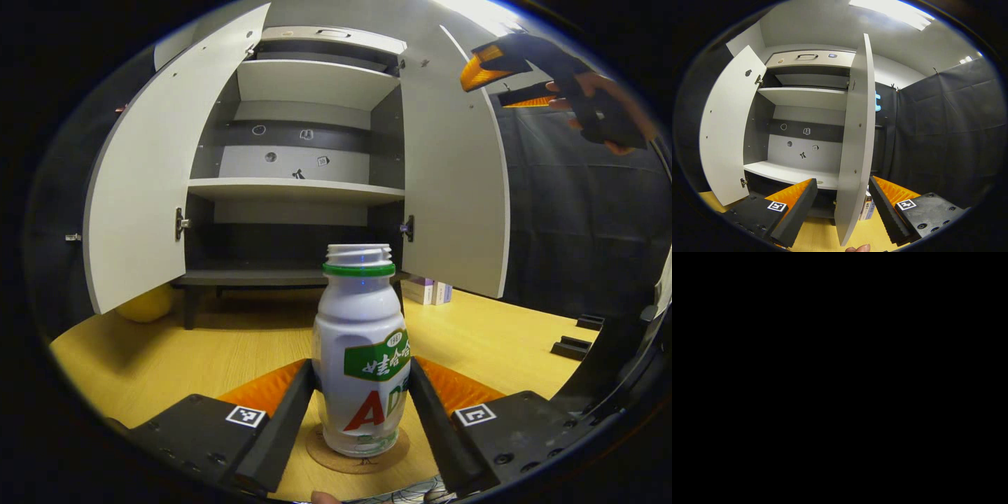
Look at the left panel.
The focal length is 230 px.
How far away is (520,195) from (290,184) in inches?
40.77

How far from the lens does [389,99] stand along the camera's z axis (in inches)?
20.93

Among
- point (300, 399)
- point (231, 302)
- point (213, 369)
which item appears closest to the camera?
point (300, 399)

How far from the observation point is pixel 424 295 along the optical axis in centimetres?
57.2

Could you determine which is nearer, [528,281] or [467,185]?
[467,185]

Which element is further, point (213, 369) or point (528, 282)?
point (528, 282)

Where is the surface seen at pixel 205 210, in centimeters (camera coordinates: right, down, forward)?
(-33.7, -12.0, 49.5)

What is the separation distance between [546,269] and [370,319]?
116.3 centimetres

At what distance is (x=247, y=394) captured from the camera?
0.291 feet

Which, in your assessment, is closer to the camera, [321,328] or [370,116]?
[321,328]

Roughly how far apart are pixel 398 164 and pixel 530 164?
841mm

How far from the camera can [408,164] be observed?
434 millimetres

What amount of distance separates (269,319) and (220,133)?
1.877 ft

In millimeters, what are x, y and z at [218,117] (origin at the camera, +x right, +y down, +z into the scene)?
(-318, -395, 426)

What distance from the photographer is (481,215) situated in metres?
0.27

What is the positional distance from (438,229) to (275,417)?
38.1 cm

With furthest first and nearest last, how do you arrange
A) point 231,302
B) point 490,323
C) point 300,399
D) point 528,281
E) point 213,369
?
1. point 528,281
2. point 231,302
3. point 490,323
4. point 213,369
5. point 300,399

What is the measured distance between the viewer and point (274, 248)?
62.8 centimetres

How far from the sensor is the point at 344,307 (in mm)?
108

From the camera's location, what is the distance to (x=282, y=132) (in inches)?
23.64

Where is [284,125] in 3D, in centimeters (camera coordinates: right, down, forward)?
(-17.9, -46.0, 59.9)

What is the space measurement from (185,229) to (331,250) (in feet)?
1.31

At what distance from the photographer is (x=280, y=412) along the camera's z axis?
7.5 cm
